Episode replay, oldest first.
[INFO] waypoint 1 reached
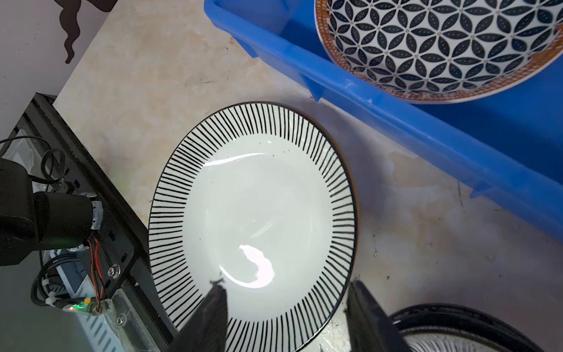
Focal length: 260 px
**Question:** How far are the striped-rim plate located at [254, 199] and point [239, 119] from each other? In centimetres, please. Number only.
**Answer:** 8.0

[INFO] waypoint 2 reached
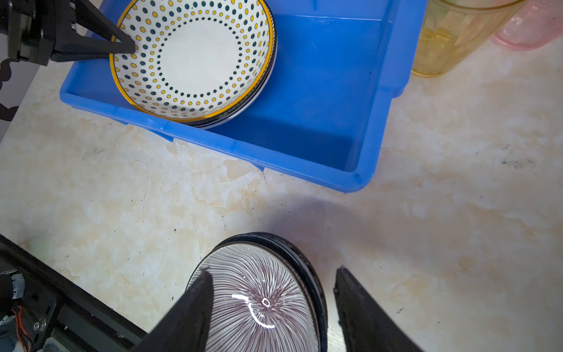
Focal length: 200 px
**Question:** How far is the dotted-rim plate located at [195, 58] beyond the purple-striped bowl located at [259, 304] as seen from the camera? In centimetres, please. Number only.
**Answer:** 9.9

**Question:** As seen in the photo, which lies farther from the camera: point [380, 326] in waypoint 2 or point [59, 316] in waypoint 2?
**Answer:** point [59, 316] in waypoint 2

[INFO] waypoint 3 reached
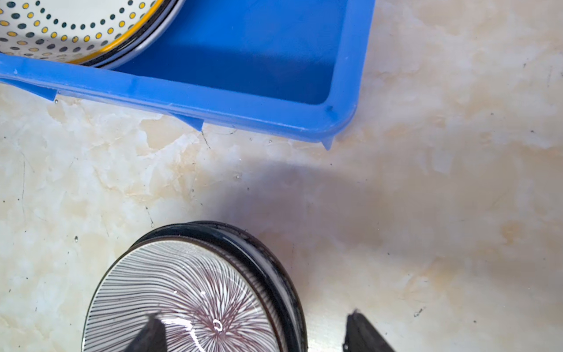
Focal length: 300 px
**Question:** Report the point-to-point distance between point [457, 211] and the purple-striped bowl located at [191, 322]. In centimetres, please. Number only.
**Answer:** 18.1

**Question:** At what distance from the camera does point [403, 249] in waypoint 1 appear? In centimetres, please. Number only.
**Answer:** 22.2

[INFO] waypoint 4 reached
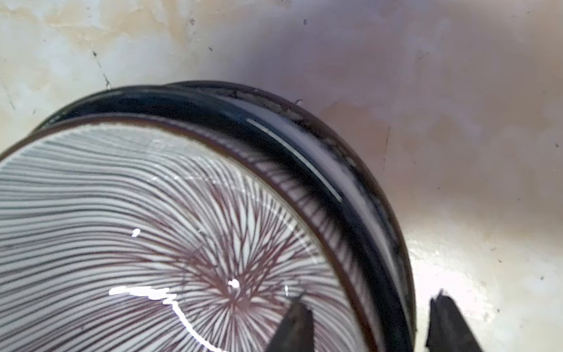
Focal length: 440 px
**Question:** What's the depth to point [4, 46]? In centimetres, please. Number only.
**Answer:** 20.6

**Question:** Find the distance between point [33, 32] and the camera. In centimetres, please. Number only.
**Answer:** 20.1

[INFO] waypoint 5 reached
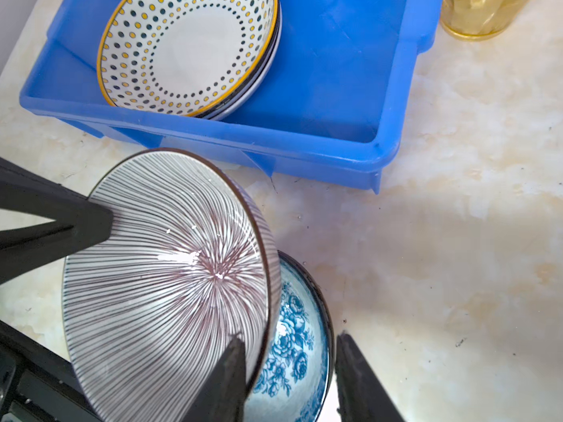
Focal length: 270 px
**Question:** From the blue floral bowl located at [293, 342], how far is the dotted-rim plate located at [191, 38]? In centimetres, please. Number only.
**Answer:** 31.3

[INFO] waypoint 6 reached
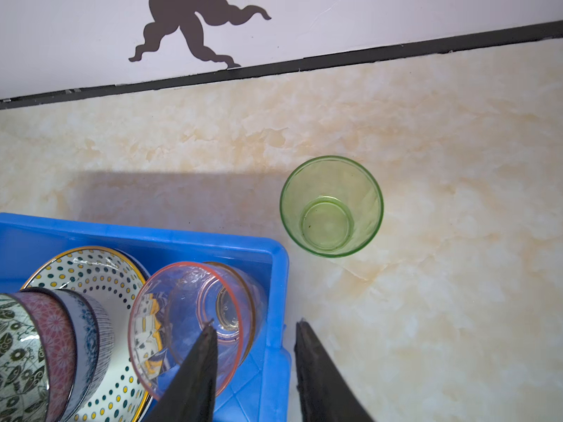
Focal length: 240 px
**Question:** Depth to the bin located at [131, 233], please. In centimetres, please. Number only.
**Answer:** 21.6

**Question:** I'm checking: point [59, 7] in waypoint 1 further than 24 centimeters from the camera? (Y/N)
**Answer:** Y

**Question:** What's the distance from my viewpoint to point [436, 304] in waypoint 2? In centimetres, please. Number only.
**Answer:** 18.4

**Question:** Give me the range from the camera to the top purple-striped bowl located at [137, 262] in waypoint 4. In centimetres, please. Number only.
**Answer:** 14.9

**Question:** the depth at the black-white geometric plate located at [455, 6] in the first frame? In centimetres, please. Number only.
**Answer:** 21.5

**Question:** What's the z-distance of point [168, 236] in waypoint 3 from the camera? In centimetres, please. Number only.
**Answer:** 14.4

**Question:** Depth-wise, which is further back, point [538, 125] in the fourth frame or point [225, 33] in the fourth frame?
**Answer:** point [225, 33] in the fourth frame

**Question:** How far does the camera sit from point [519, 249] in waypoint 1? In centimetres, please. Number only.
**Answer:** 19.3

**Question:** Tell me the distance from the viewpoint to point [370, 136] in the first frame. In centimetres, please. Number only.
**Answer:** 24.4

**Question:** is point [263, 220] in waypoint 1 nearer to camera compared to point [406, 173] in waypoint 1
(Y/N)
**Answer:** N

